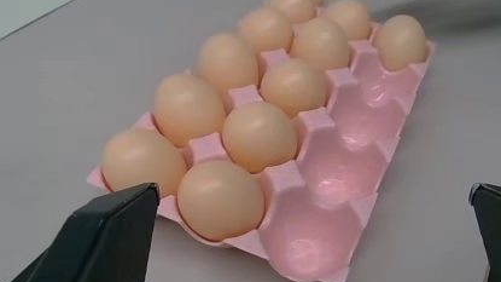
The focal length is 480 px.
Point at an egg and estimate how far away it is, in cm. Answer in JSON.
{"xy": [220, 201], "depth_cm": 21.2}
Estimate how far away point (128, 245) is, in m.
0.083
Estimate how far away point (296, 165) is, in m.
0.254
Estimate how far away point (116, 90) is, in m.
0.320
